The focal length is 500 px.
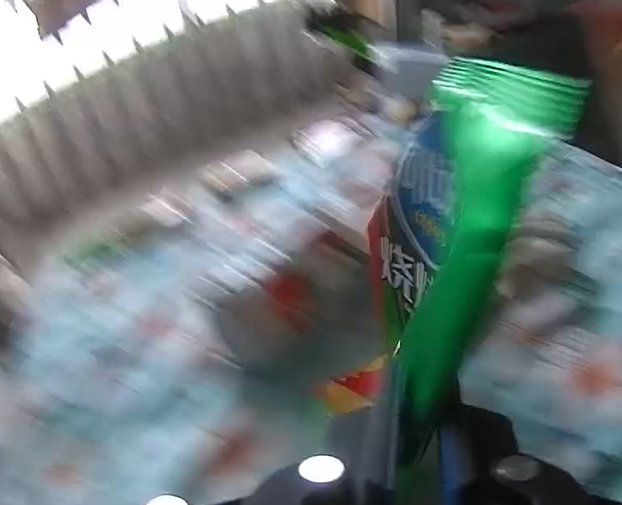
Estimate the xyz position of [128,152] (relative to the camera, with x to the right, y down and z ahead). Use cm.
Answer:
(-88.4, -46.2, 223.8)

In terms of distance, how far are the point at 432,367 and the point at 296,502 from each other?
0.038m

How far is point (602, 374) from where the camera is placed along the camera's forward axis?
0.786 feet

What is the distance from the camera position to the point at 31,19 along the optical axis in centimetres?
140.3

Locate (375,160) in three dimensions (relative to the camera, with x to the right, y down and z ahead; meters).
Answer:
(0.068, -0.100, 0.529)

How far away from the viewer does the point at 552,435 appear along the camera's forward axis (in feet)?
0.728

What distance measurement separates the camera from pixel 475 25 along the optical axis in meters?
1.227

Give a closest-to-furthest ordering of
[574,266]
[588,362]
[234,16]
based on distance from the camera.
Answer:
[588,362] < [574,266] < [234,16]

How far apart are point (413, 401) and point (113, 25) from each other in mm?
2329

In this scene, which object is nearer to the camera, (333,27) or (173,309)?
(173,309)

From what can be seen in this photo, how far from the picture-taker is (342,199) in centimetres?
48.5

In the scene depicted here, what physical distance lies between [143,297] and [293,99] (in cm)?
214.5

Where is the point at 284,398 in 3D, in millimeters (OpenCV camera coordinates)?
(-19, 92, 308)

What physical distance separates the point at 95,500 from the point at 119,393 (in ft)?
0.306

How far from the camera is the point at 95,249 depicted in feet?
1.945

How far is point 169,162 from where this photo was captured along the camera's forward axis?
7.681 feet

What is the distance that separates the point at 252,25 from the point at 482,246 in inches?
94.80

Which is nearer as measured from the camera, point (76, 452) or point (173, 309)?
point (76, 452)

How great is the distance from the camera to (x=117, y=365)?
38.6cm

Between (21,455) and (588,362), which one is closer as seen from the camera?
(588,362)

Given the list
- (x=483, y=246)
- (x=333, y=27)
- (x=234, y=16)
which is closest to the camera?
(x=483, y=246)

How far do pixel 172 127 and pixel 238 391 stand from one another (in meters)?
2.156

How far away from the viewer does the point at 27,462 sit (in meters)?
0.331
